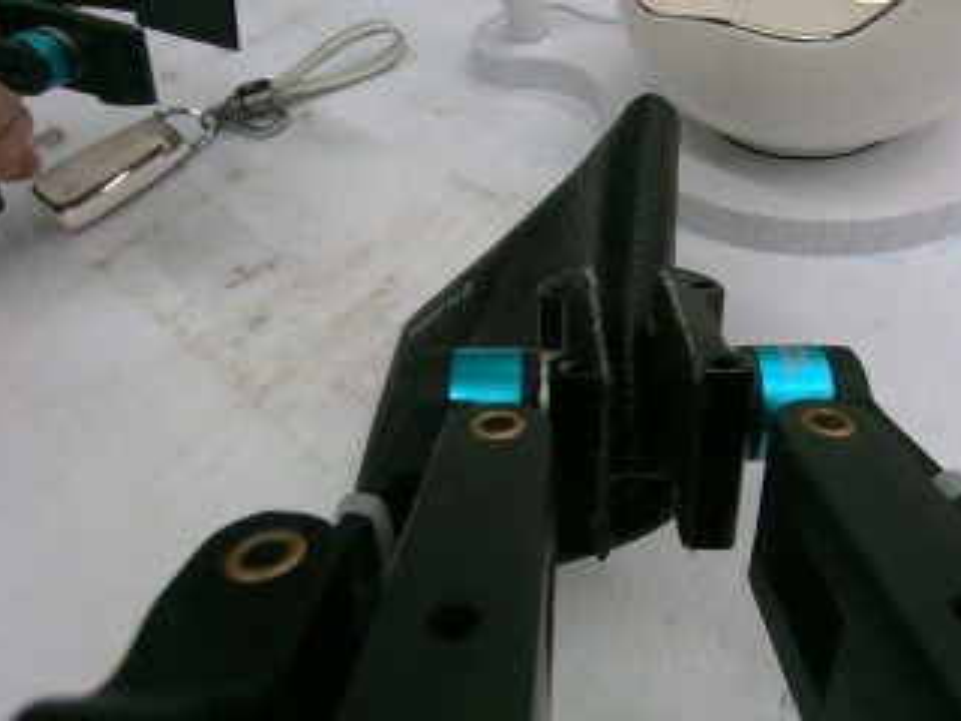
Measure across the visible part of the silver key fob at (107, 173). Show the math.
Real size ≈ 6.5 cm
Endpoints: (48, 209), (177, 132)
Apparent size = √((177 - 48)² + (209 - 132)²) = 150 px
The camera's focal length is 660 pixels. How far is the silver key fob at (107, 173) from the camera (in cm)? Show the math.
Depth = focal length · real size / apparent size = 660 · 6.5 / 150 = 28.6 cm
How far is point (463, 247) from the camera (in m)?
0.247
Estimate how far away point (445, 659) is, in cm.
4.6
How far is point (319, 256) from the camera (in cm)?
25.7
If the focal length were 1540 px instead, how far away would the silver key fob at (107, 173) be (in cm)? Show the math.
Depth = focal length · real size / apparent size = 1540 · 6.5 / 150 = 66.7 cm
